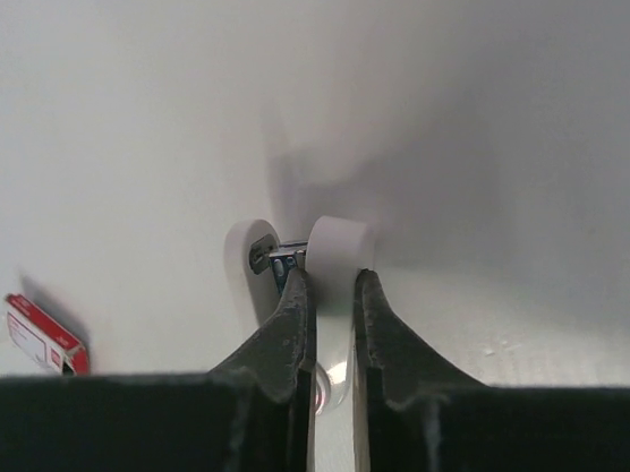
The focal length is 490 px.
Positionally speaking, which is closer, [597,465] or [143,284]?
[597,465]

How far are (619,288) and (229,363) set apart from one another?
9.6cm

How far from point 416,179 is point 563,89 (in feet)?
0.15

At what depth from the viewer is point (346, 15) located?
141mm

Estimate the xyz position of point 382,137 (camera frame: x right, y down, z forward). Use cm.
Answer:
(2.0, -3.0, 14.4)

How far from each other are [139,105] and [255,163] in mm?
68

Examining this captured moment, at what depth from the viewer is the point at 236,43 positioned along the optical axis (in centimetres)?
16.9

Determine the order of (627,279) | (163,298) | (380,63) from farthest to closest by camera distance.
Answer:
(163,298) > (380,63) > (627,279)

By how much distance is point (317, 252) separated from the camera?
0.461 ft

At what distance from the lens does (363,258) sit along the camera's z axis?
13.9 cm

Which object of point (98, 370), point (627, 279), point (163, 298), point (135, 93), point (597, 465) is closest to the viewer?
point (597, 465)

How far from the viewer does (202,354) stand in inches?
9.07

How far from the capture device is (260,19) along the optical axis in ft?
0.52

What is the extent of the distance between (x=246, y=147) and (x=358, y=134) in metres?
0.05

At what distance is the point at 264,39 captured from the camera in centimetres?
16.1

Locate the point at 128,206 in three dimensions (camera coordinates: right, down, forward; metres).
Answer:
(-0.087, -0.014, 0.234)

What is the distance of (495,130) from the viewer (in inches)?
4.88

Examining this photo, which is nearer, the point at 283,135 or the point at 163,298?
the point at 283,135

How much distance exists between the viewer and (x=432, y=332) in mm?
152

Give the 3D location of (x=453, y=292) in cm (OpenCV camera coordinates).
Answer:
(4.2, 1.7, 14.4)

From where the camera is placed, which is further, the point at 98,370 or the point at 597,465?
the point at 98,370

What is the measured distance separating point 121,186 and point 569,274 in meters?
0.19

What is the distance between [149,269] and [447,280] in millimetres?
151
